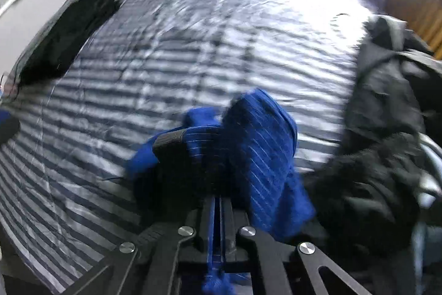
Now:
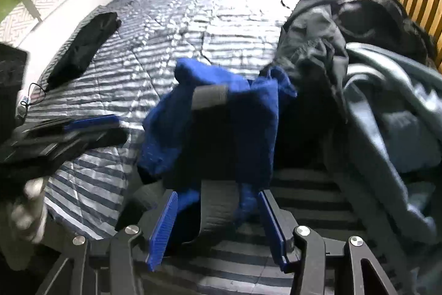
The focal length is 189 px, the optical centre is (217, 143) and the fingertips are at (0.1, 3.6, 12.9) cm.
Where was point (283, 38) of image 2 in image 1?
[356, 97]
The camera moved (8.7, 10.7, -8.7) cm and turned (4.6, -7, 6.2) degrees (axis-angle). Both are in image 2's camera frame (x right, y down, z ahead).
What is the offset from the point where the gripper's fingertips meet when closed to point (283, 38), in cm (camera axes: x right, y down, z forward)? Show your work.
Match in image 1: (356, 97)
Lens distortion: too large to triangulate
Depth ≈ 25.6 cm
Right of the camera ≈ 10.8 cm
Down from the camera ≈ -17.1 cm
From the fingertips = (right, down, depth) - fingertips = (10.8, -17.1, 25.6) - (0.1, 3.6, 12.9) = (10.7, -20.7, 12.7) cm
Would closing now pinch that exact spot? no
